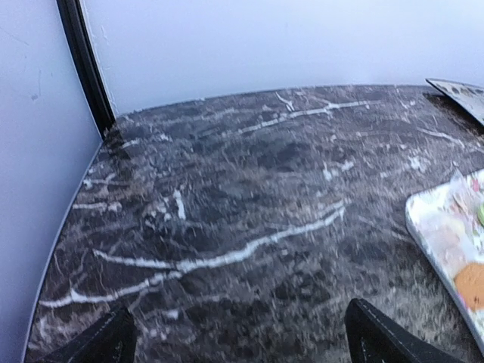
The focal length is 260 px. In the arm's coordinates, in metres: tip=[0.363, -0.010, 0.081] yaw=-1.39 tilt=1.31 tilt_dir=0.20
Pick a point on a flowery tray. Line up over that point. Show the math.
Flowery tray: pixel (444, 215)
Spot straight below the gripper: (249, 356)
Error right in the image: about 0.185 m
Error up in the image: about 0.086 m
Image right, in the arm's axes = (cos(yaw), sin(yaw)) = (cos(-1.39), sin(-1.39)) = (0.180, -0.984)
Image up, in the arm's axes = (-sin(yaw), cos(yaw)) = (0.984, 0.180)
Move = error right * image right + error up * image up = 0.185 * (0.180, -0.984) + 0.086 * (0.984, 0.180) = (0.118, -0.167) m
Goal = tip + move = (0.363, -0.010) + (0.118, -0.167) = (0.481, -0.177) m
Distance to move = sqrt(0.118^2 + (-0.167)^2) = 0.204 m
Lined up already (within 0.02 m)? 0.204 >= 0.02, so no
